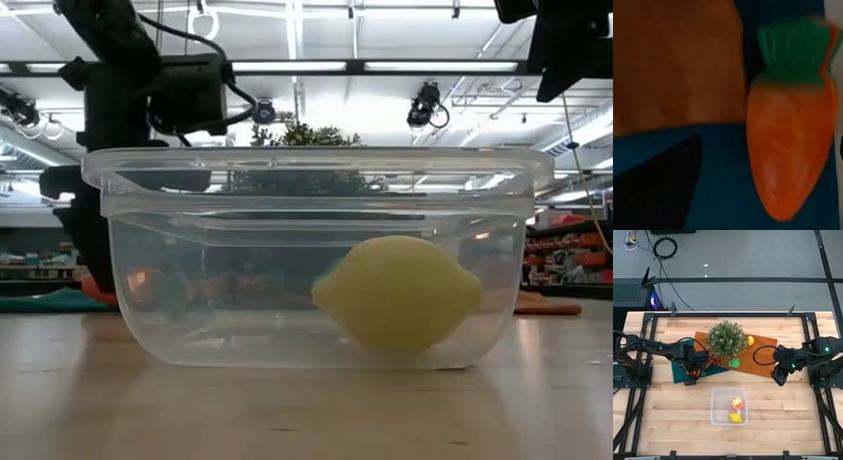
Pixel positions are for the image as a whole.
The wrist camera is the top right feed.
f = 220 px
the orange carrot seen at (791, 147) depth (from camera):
90 mm
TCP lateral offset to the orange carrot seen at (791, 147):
6 mm to the right
